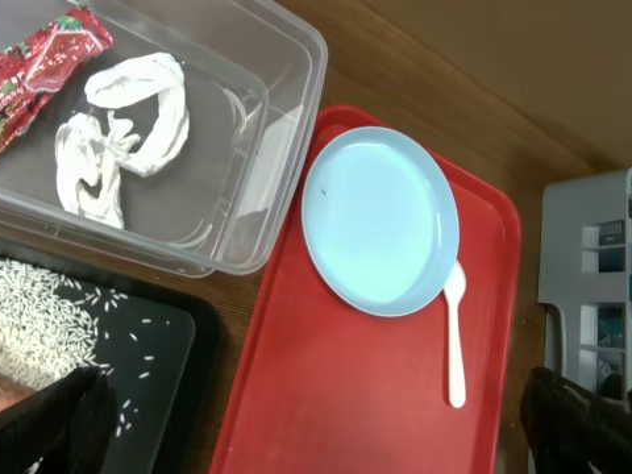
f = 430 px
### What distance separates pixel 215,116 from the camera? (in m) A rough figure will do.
0.36 meters.

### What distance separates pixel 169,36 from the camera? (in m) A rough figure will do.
0.34 meters.

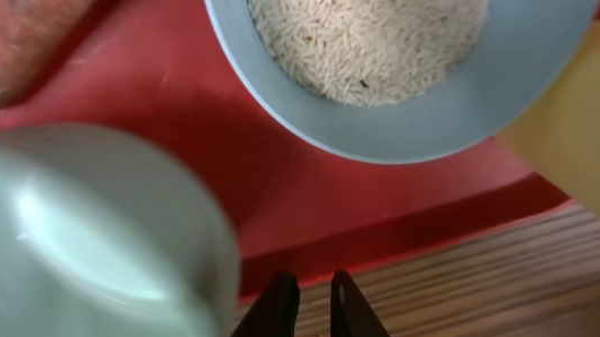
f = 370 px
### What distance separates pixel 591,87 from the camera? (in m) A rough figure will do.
0.10 meters.

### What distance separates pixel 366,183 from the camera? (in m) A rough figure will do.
0.17 meters.

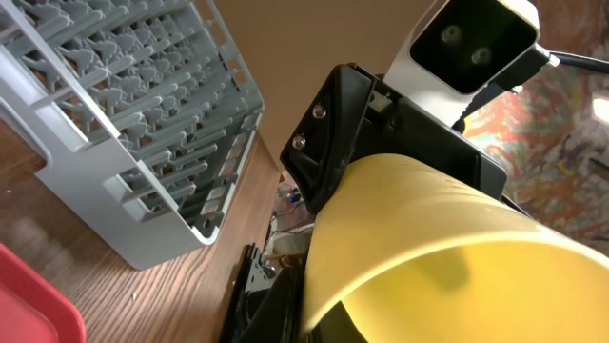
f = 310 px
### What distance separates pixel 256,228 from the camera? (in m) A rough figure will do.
0.72 meters.

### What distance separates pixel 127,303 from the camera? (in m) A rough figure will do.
0.35 meters.

